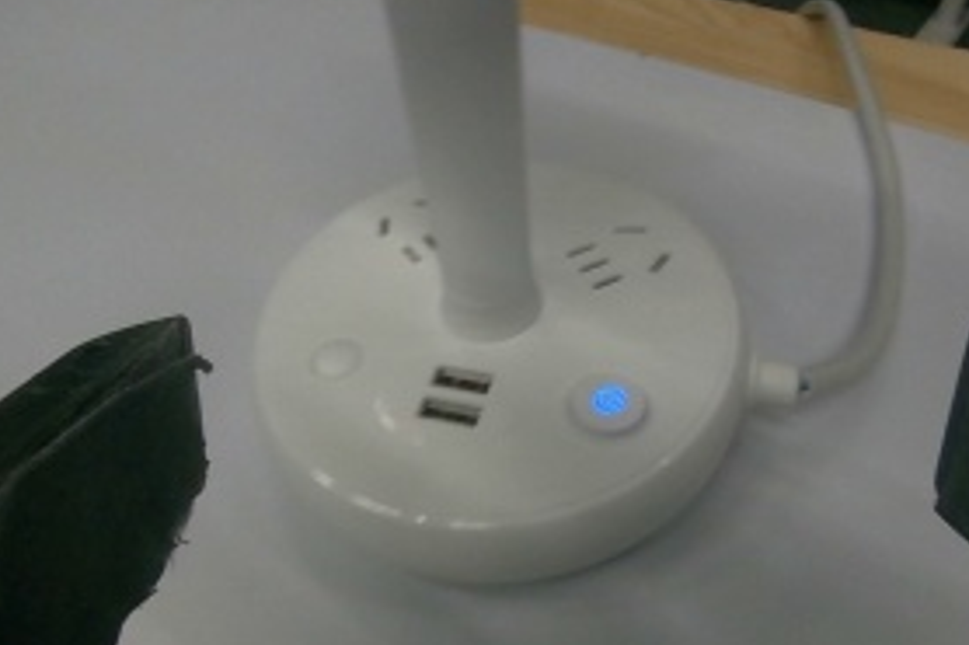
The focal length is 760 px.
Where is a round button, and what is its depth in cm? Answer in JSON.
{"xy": [608, 399], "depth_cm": 15.9}
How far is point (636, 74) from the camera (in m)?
0.297
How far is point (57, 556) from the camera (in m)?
0.062
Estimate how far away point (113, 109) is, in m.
0.315
